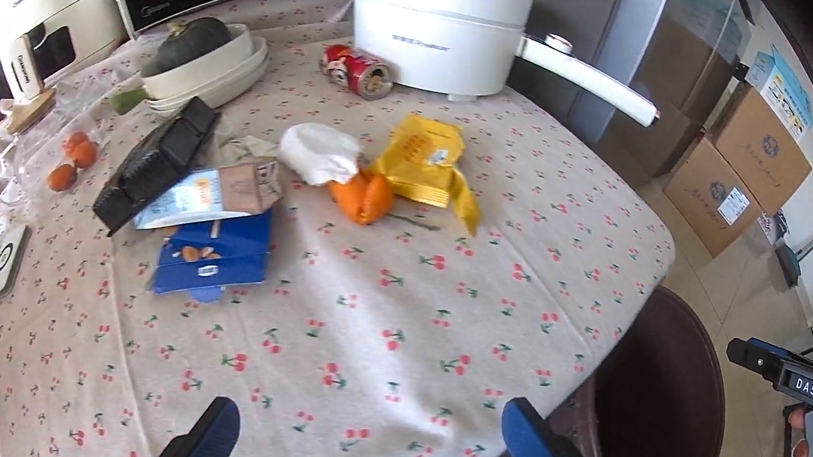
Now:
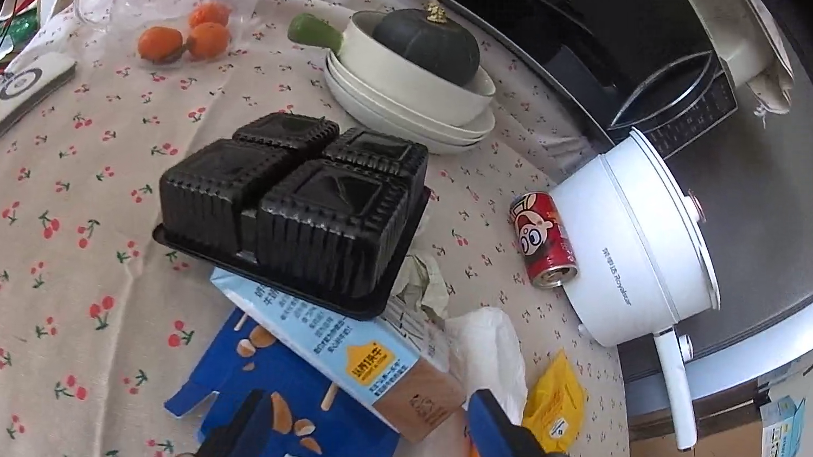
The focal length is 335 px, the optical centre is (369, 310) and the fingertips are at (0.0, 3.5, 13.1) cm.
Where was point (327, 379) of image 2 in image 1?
[210, 224]
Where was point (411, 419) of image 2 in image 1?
[243, 199]
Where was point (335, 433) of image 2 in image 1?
[225, 243]
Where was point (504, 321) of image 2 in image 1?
[307, 125]
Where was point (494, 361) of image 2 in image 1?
[301, 147]
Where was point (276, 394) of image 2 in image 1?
[185, 247]
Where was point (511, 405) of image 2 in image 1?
[341, 160]
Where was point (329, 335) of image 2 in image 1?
[182, 197]
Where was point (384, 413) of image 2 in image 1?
[233, 209]
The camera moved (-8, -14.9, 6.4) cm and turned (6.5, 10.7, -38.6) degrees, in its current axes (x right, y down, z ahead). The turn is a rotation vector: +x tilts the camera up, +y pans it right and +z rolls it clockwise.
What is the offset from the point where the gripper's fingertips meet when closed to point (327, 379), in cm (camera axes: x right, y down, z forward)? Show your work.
Same point in image 1: (210, 224)
Lens distortion: too large to triangulate
Depth by eye ≈ 15.2 cm
Right of the camera = (x − centre x) × depth / focal length = (327 − 369) × 15.2 / 335 = -1.9 cm
Down from the camera = (y − centre y) × depth / focal length = (379 − 310) × 15.2 / 335 = 3.1 cm
Offset = (right, down, depth) − fingertips = (-1.9, 3.1, 15.2) − (0.0, 3.5, 13.1) = (-1.9, -0.4, 2.1) cm
If I closed now, would that point be between the fingertips? no
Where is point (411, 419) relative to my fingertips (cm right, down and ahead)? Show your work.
Same point in image 1: (243, 199)
Lens distortion: too large to triangulate
Depth by eye ≈ 13.6 cm
Right of the camera ≈ 1.8 cm
Down from the camera ≈ 4.7 cm
Offset = (right, down, depth) − fingertips = (1.8, 4.7, 13.6) − (0.0, 3.5, 13.1) = (1.8, 1.2, 0.5) cm
If I closed now, would that point be between the fingertips? maybe
